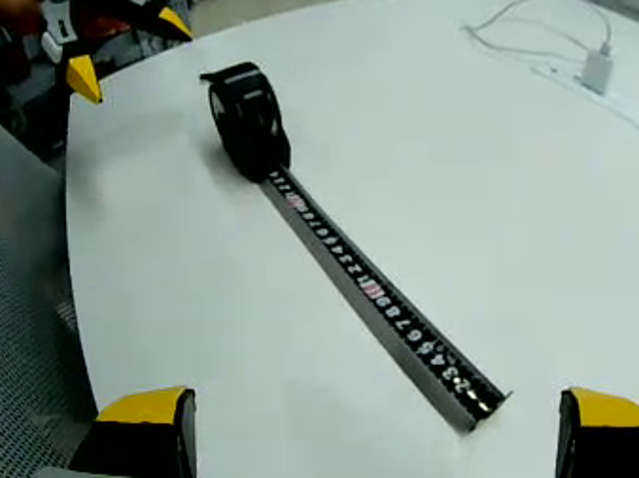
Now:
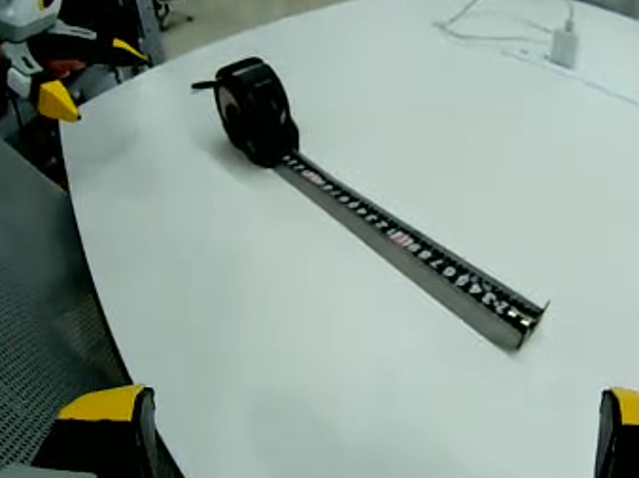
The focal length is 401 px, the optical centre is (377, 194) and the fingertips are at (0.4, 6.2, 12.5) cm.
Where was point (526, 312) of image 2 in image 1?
[487, 396]
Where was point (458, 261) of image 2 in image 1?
[426, 325]
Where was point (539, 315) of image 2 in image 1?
[500, 402]
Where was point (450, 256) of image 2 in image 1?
[419, 317]
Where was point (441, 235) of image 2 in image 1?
[417, 288]
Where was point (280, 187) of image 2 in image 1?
[262, 207]
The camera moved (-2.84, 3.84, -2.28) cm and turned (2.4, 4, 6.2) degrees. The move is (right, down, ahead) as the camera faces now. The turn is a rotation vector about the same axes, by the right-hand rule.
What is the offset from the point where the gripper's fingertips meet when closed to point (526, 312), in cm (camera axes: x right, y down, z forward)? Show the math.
In image 1: (487, 396)
Lens distortion: too large to triangulate
Estimated depth: about 20.5 cm
Right of the camera: about 8.3 cm
Down from the camera: about 6.6 cm
Offset = (right, down, depth) - fingertips = (8.3, 6.6, 20.5) - (0.4, 6.2, 12.5) = (7.9, 0.4, 8.0) cm
Between the fingers? no
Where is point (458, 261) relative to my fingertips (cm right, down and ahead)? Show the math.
In image 1: (426, 325)
Lens distortion: small
Corrected for the turn = (426, 325) rotated by (-2.4, -4, -6.2) degrees = (413, 338)
Parallax in y = 338 - 261 = 77 px
Pixels from centre = 338 - 194 = 144 px
Depth = (focal length * move down - pixels from centre * move ahead) / parallax = (401 * 3.84 - 144 * (-2.28)) / 77 = (1539.84 - (-328.32)) / 77 = 1868.16 / 77 = 24.3 cm
Right of the camera: about 5.0 cm
Down from the camera: about 4.2 cm
Offset = (right, down, depth) - fingertips = (5.0, 4.2, 24.3) - (0.4, 6.2, 12.5) = (4.6, -2.0, 11.8) cm
Between the fingers? no
